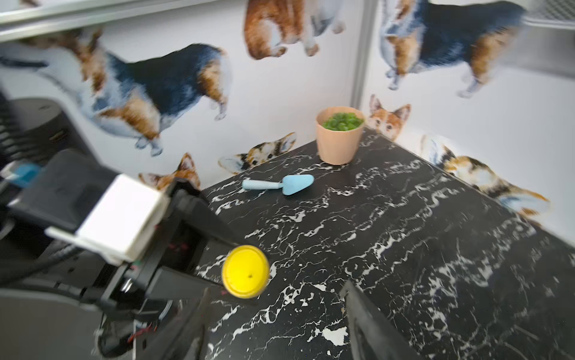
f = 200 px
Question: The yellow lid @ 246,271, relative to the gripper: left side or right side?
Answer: left

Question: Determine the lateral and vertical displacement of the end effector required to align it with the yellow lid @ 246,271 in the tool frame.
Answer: left 2.3 cm; down 2.3 cm

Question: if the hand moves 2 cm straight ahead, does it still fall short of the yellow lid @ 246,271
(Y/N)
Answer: Y

